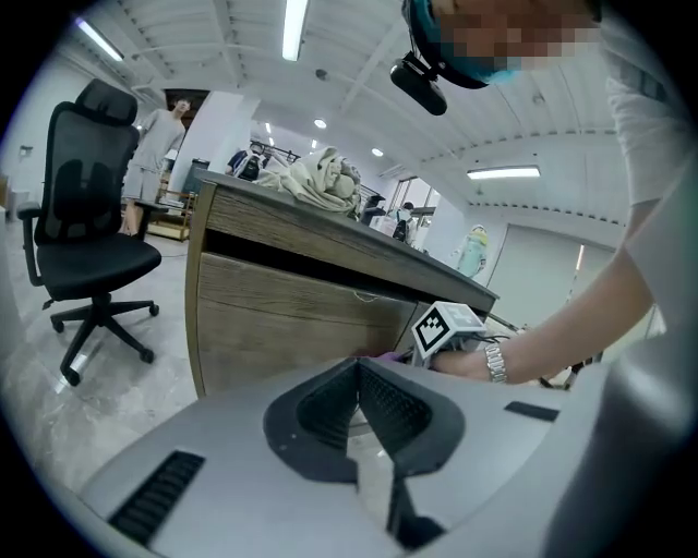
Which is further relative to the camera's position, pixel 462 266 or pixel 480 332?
pixel 462 266

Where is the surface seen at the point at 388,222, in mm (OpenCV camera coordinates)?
(159, -232, 670)

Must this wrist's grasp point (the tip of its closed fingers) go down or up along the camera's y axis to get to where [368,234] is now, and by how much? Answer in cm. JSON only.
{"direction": "up", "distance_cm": 11.3}

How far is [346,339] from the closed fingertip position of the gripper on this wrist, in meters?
0.180

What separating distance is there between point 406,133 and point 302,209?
10.870 feet

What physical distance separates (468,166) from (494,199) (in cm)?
133.4

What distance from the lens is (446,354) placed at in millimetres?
203

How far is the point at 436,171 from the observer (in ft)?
9.462

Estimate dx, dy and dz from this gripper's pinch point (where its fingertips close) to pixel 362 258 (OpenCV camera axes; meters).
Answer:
(0.009, -0.080, 0.128)

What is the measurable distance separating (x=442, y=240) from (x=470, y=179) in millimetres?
1893

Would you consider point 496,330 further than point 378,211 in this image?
Yes

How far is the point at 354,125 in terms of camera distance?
226.5 cm

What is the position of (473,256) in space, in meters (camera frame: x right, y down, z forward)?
(0.439, -0.074, 0.509)

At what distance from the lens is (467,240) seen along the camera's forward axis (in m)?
0.526

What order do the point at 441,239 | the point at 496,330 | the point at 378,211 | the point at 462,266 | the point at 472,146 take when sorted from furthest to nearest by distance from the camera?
the point at 441,239, the point at 496,330, the point at 472,146, the point at 378,211, the point at 462,266

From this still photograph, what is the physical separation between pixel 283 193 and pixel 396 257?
7.36 inches

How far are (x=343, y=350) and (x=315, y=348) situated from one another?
5.2 centimetres

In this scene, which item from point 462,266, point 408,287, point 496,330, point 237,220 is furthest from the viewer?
point 496,330

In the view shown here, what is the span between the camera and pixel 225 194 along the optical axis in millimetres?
150

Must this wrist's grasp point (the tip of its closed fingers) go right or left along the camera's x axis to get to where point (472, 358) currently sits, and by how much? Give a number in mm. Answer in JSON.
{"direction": "right", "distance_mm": 156}

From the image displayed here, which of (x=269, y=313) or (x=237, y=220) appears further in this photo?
(x=269, y=313)

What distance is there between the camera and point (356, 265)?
0.237 m

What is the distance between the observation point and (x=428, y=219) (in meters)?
4.815

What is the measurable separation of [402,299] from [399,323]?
0.175 ft

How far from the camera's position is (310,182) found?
0.163 m

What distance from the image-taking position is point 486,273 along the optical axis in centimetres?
309.7

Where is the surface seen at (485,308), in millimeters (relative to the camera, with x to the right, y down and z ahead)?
(446, 105, 452)
